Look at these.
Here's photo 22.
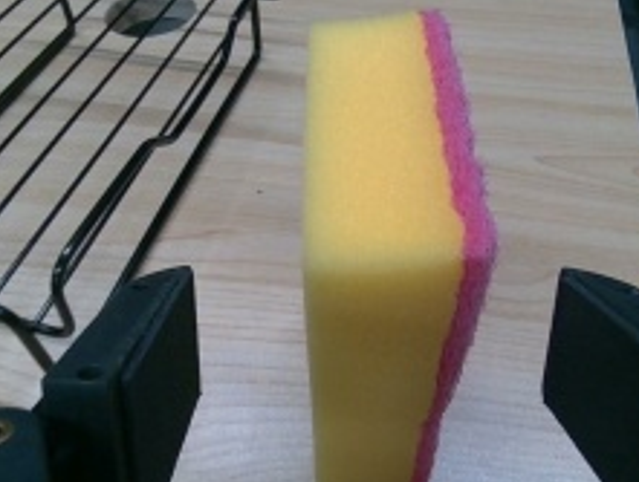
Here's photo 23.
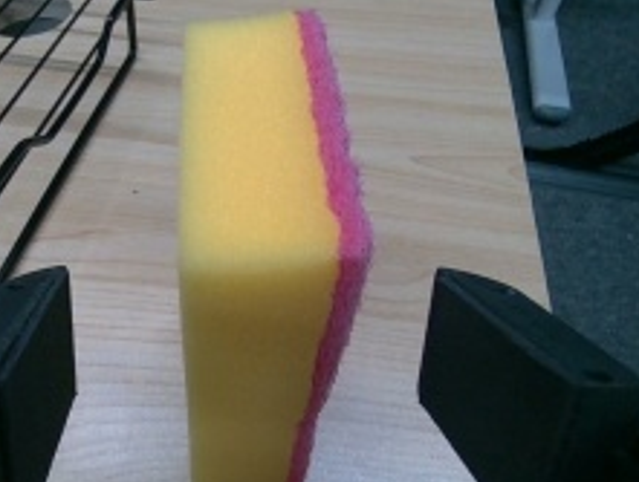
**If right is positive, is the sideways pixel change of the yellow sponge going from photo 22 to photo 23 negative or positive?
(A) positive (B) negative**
(B)

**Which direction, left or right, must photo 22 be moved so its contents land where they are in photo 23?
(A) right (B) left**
(B)

